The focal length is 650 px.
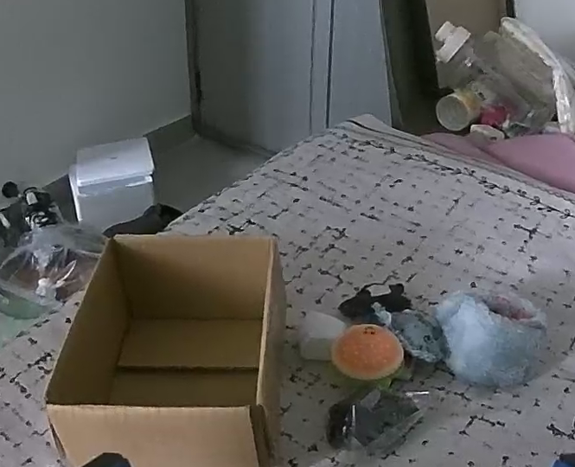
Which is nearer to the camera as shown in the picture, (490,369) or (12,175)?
(490,369)

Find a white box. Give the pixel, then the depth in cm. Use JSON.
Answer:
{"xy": [113, 179], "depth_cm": 150.1}

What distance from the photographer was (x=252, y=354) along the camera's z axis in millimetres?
561

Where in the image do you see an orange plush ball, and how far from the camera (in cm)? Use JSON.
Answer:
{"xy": [366, 352], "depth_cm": 50.7}

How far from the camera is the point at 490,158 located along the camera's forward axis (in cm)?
88.1

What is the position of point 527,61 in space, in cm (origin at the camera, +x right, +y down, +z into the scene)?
(36.6, -27.4, 92.9)

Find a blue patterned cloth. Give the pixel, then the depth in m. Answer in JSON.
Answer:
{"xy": [413, 329], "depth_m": 0.533}

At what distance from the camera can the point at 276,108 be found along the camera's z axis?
174.8 centimetres

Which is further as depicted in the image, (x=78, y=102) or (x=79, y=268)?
(x=78, y=102)

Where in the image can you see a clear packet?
[375,420]

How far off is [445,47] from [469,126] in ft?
0.45

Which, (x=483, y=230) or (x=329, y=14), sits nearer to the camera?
(x=483, y=230)

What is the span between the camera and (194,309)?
59.8 centimetres

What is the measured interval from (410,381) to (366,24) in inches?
43.73

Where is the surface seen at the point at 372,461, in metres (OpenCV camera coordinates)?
(0.062, 0.170, 0.459)

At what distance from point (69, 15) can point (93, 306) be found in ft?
3.97

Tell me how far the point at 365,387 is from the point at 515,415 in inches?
4.91

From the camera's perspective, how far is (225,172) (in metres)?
1.79

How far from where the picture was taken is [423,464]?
44.9cm

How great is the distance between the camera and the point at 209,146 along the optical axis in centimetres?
192.9

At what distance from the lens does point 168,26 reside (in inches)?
69.36
